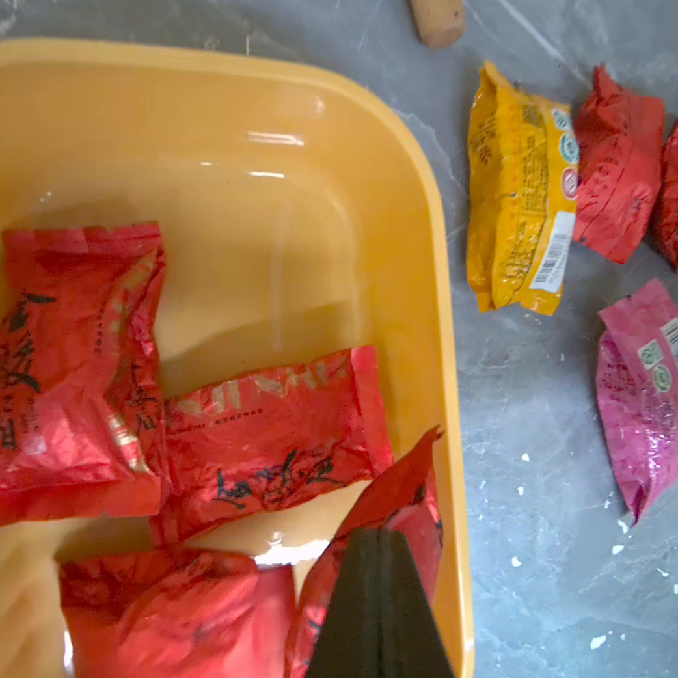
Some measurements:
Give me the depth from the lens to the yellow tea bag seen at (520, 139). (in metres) 0.207 metres
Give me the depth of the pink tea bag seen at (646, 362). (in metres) 0.240 metres
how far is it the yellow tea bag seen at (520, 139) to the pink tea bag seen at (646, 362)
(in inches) 5.3 inches
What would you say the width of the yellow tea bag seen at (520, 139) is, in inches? 2.1 inches
